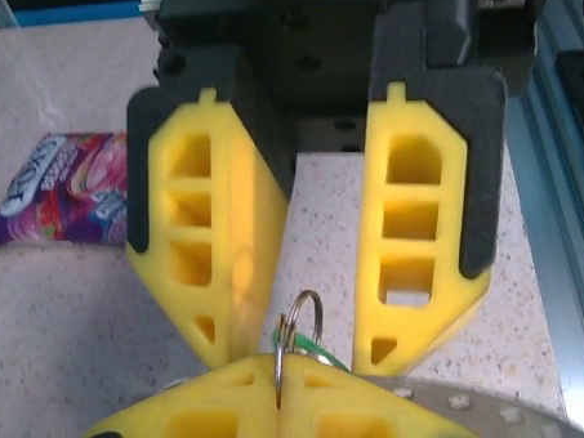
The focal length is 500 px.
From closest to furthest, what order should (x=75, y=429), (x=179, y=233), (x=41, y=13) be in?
(x=179, y=233) < (x=75, y=429) < (x=41, y=13)

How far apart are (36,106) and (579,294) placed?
0.534 m

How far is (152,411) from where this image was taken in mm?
71

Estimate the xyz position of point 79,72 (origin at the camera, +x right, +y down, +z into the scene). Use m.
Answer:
(-0.250, -0.171, 0.571)

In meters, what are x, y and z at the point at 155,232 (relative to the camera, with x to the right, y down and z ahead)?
(-0.030, 0.003, 0.111)

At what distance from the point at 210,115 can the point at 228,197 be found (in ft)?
0.060

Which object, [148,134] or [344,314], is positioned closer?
[148,134]

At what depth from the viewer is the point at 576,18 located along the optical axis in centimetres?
50.3

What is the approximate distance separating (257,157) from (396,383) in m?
0.061

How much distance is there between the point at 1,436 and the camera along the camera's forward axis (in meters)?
0.292

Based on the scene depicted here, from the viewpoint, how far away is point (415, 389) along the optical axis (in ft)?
0.304

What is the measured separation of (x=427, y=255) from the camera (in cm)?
9.7

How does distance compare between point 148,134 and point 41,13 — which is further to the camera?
point 41,13

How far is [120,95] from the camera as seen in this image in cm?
52.4

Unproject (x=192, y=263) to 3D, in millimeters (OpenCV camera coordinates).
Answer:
(-23, 10, 117)

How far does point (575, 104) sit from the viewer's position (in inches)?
16.09

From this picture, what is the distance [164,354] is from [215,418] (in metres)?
0.257

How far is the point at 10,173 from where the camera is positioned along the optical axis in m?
0.461

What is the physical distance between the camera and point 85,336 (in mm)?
330

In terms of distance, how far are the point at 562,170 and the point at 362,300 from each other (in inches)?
13.36

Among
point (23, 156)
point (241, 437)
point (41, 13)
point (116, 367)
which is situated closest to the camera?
point (241, 437)

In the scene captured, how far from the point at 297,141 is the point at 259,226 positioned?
0.042 metres

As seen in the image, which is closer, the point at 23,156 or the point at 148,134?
the point at 148,134
